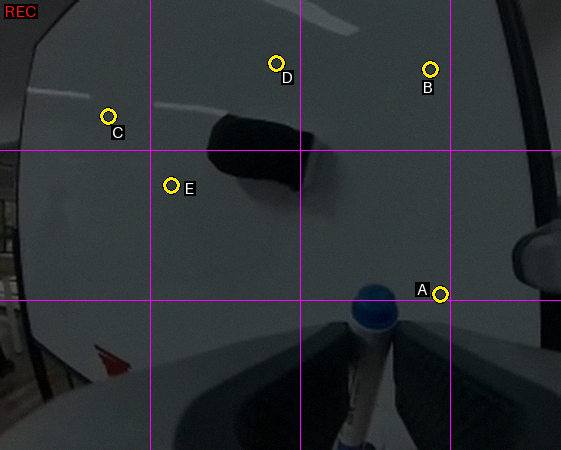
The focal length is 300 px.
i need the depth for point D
31 cm
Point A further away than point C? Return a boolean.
false
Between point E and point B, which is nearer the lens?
point B
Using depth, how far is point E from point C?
23 cm
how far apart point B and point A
20 cm
